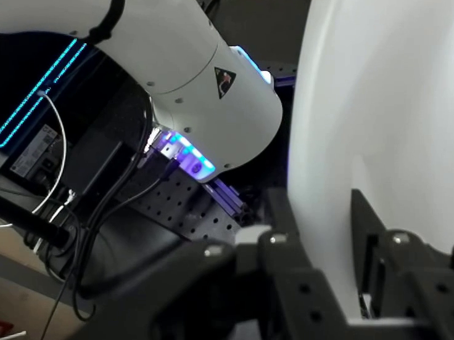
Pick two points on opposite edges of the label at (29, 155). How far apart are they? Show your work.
True size ≈ 9.9 cm
Edge pixels: (16, 173), (51, 128)
Size in pixels = √((51 − 16)² + (173 − 128)²) = 57 px
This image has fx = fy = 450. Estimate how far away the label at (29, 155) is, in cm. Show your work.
Depth = focal length × true size ÷ size in pixels = 450 × 9.9 ÷ 57 = 78.2 cm
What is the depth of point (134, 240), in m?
0.67
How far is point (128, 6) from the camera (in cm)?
44.1
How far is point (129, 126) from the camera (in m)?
0.78
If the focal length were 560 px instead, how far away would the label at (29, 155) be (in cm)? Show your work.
Depth = focal length × true size ÷ size in pixels = 560 × 9.9 ÷ 57 = 97.3 cm
